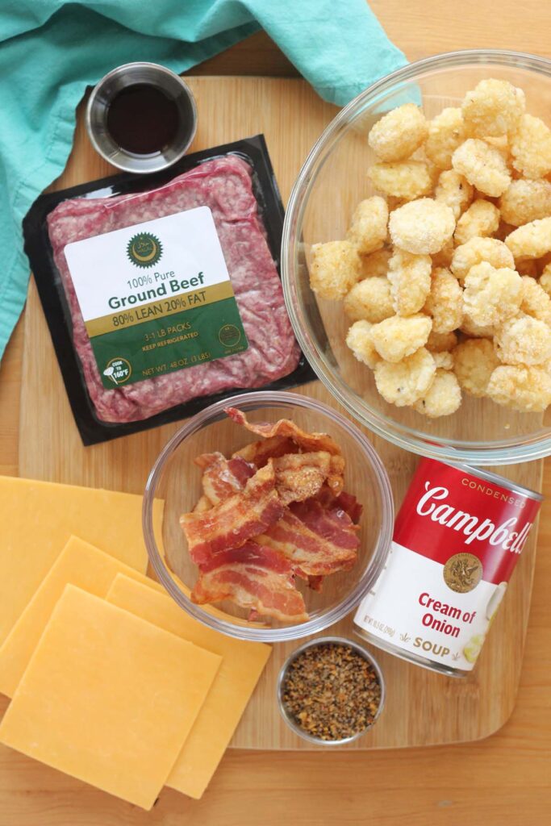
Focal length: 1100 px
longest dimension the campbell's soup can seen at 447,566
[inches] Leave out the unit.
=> 3.8
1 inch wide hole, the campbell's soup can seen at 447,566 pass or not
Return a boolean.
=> False
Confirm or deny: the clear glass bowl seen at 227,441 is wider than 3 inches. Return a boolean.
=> True
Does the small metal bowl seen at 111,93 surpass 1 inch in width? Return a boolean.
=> True
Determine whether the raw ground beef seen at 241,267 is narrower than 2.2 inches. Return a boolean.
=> False
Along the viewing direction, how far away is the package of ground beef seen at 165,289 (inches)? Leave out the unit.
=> 22.0
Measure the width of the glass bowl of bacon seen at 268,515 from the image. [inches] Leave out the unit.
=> 4.8
